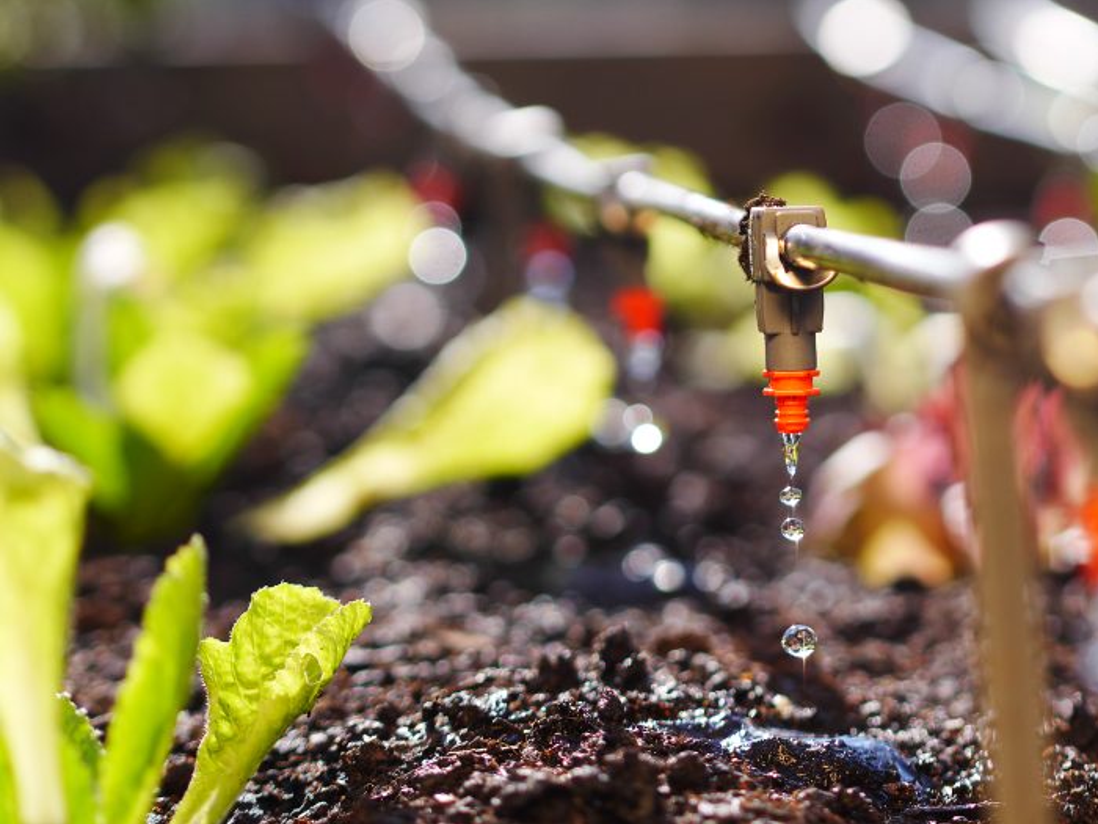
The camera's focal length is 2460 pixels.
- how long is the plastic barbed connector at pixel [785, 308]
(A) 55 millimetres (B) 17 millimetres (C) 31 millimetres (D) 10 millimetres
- (C) 31 millimetres
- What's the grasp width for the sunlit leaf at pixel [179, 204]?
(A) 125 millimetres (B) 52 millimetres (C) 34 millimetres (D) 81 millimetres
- (C) 34 millimetres
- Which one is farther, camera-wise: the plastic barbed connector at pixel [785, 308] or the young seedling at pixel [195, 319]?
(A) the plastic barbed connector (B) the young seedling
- (B) the young seedling
